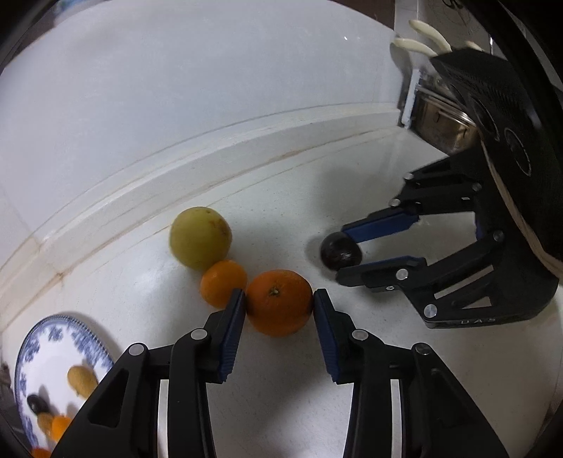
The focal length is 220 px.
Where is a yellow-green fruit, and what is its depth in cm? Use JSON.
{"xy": [200, 237], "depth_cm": 14.1}
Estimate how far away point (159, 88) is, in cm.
14.1
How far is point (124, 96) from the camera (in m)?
0.123
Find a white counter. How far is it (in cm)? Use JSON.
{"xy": [282, 388], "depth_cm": 11.3}
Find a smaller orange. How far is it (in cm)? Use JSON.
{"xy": [222, 282], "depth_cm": 13.4}
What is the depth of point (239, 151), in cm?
23.5
